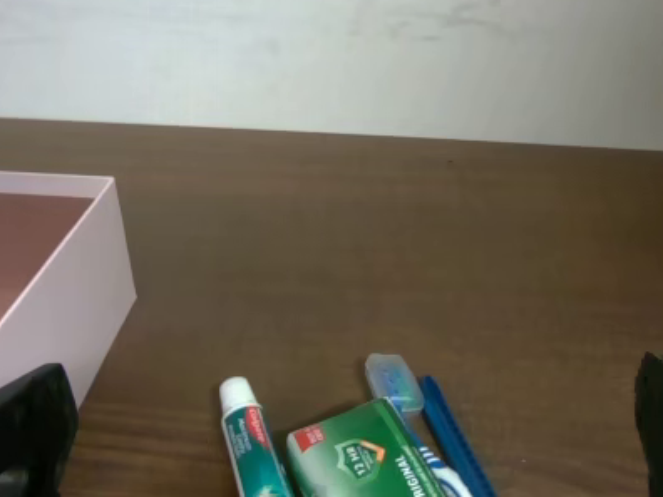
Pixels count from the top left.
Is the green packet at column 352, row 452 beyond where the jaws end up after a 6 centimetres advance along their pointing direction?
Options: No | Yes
Yes

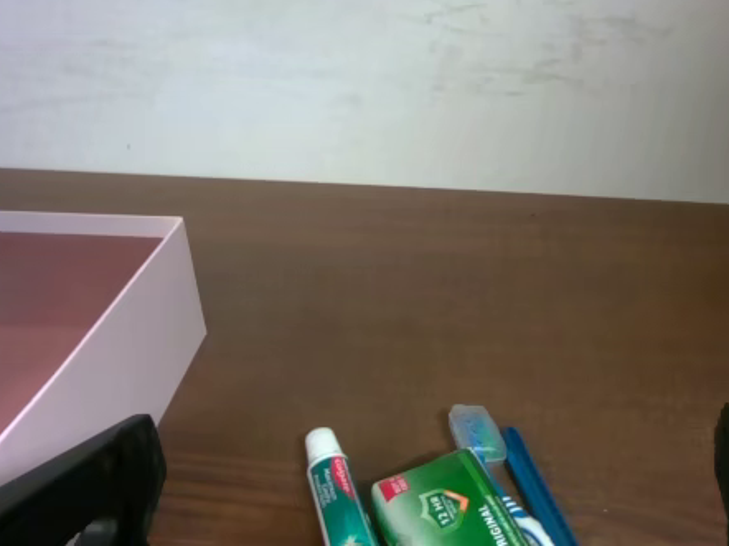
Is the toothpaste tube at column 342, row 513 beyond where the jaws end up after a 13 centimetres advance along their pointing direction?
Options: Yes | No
No

